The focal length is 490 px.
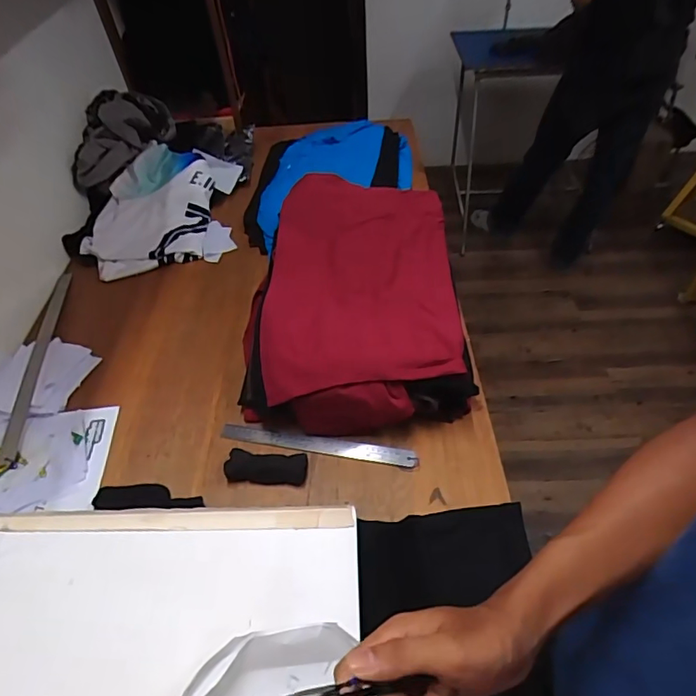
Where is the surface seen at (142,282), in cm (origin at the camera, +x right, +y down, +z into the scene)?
(-45.2, -14.4, 108.3)

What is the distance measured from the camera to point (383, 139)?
4.895 feet

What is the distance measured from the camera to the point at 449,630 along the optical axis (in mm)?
316

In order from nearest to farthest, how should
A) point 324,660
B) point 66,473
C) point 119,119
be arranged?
point 324,660
point 66,473
point 119,119

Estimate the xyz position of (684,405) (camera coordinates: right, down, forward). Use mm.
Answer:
(1227, 209, 1796)

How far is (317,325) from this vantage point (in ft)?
2.720

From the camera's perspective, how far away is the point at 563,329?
81.44 inches

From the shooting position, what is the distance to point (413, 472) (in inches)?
30.61

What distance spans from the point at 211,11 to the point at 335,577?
142.8 cm

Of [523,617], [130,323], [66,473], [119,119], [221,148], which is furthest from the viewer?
[221,148]

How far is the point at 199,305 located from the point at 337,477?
0.496 m

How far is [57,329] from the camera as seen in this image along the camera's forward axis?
987mm

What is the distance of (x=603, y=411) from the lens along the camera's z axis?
1.793m

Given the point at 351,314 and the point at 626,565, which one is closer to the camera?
the point at 626,565

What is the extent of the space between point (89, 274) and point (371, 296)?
66.6 cm

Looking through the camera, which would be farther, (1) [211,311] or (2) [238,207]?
(2) [238,207]

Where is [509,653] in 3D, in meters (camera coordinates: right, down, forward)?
(0.102, 0.193, 0.311)

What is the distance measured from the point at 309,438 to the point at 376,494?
142mm

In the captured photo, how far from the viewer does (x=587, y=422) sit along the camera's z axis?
68.85 inches

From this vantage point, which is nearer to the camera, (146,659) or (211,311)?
(146,659)

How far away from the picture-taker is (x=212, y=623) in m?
0.493

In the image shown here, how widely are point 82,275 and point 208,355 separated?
1.341 ft

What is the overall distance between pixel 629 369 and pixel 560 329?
0.300 metres
